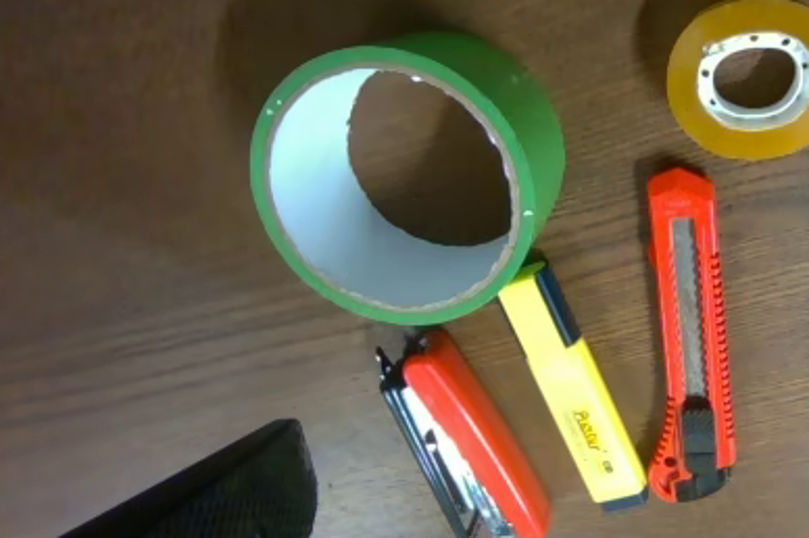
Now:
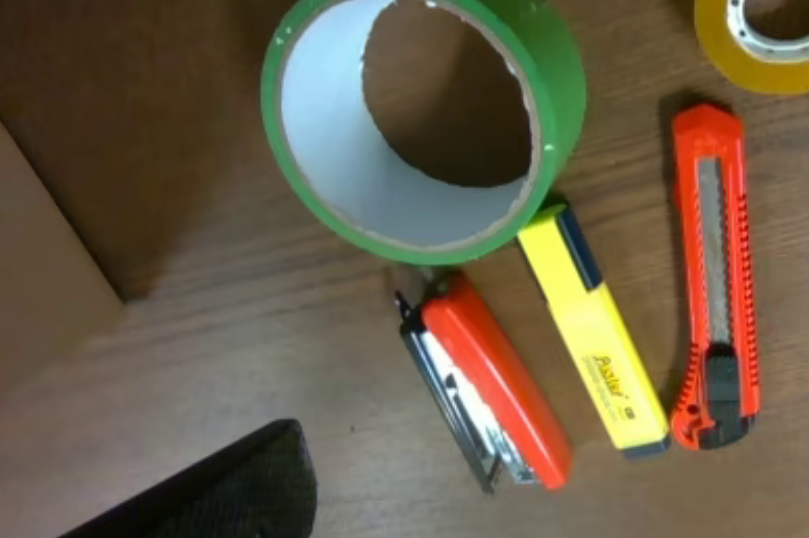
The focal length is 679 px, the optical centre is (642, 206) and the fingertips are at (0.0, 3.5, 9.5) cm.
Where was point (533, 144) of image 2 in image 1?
[513, 209]
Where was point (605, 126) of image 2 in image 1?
[583, 186]
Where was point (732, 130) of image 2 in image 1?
[705, 192]
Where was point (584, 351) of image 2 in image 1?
[563, 406]
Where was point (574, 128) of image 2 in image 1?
[552, 190]
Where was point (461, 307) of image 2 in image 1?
[442, 363]
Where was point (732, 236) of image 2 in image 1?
[706, 293]
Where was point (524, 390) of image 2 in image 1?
[503, 445]
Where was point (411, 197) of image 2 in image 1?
[395, 257]
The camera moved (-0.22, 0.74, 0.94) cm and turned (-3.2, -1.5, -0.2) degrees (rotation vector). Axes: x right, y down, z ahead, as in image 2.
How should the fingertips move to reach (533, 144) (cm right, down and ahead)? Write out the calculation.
Same point in image 1: (513, 209)
Lens distortion: small
Without the rotation = (513, 209) rotated by (3.2, 1.5, 0.2) degrees = (531, 171)
Disparity in y = 171 - 144 = 27 px
Pixels from centre = 171 - 206 = -35 px
Depth = (focal length * move down - pixels from centre * move ahead) / disparity = (679 * 0.74 - (-35) * 0.94) / 27 = (502.46 - (-32.9)) / 27 = 535.36 / 27 = 19.8 cm
Right of the camera = (x - centre x) * depth / focal length = (533 - 642) * 19.8 / 679 = -3.2 cm
Down from the camera = (y - centre y) * depth / focal length = (144 - 206) * 19.8 / 679 = -1.8 cm
From the fingertips = (right, down, depth) - fingertips = (-3.2, -1.8, 19.8) - (0.0, 3.5, 9.5) = (-3.2, -5.3, 10.3) cm
If I closed now, would that point be between the fingertips? no
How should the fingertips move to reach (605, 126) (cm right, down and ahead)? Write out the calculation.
Same point in image 1: (583, 186)
Lens distortion: small
Without the rotation = (583, 186) rotated by (3.2, 1.5, 0.2) degrees = (601, 148)
Disparity in y = 148 - 126 = 22 px
Pixels from centre = 148 - 206 = -58 px
Depth = (focal length * move down - pixels from centre * move ahead) / disparity = (679 * 0.74 - (-58) * 0.94) / 22 = (502.46 - (-54.52)) / 22 = 556.98 / 22 = 25.3 cm
Right of the camera = (x - centre x) * depth / focal length = (605 - 642) * 25.3 / 679 = -1.4 cm
Down from the camera = (y - centre y) * depth / focal length = (126 - 206) * 25.3 / 679 = -3.0 cm
From the fingertips = (right, down, depth) - fingertips = (-1.4, -3.0, 25.3) - (0.0, 3.5, 9.5) = (-1.4, -6.5, 15.8) cm
If I closed now, would that point be between the fingertips? no
